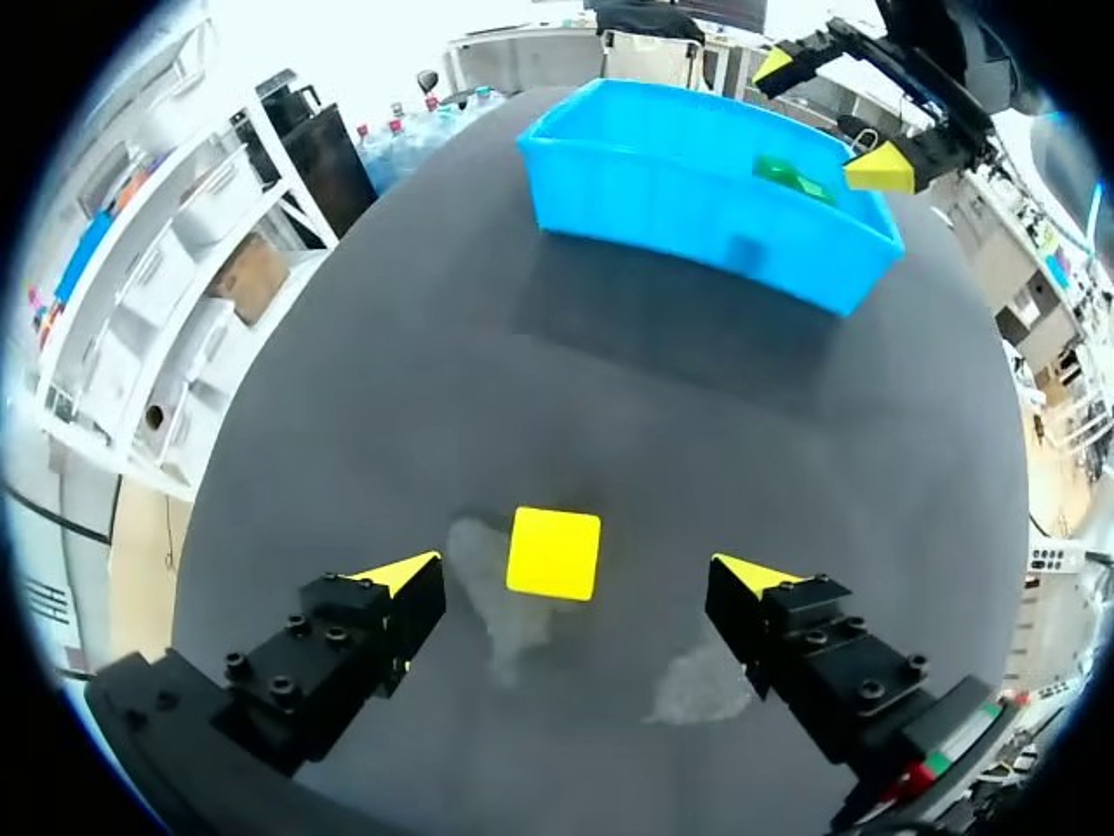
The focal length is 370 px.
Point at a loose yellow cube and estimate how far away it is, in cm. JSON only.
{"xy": [552, 551], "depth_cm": 12.2}
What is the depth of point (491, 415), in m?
0.18
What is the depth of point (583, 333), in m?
0.19
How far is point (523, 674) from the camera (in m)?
0.13
